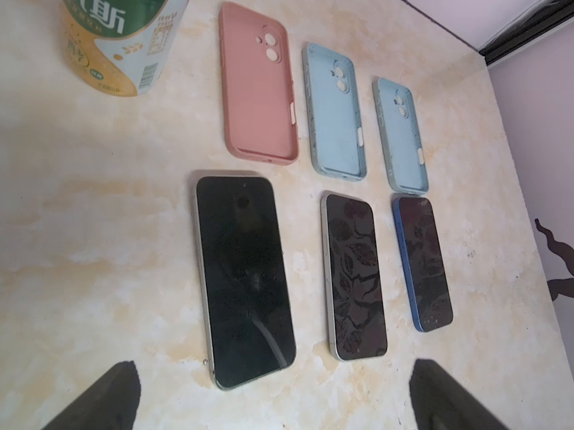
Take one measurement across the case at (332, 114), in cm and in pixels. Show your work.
Real span ≈ 15.3 cm
Opposite edges: (325, 48), (340, 177)
Span in pixels = √((340 − 325)² + (177 − 48)²) = 130 px
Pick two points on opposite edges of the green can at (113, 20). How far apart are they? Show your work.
Real span ≈ 6.8 cm
Opposite edges: (61, 20), (181, 20)
Span in pixels = 181 − 61 = 120 px
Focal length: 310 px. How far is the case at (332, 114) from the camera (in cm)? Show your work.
Depth = focal length × real span / span in pixels = 310 × 15.3 / 130 = 36.5 cm
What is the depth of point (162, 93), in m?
0.246
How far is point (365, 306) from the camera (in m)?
0.300
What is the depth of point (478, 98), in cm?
61.2
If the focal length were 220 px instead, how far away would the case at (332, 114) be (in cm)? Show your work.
Depth = focal length × real span / span in pixels = 220 × 15.3 / 130 = 25.9 cm
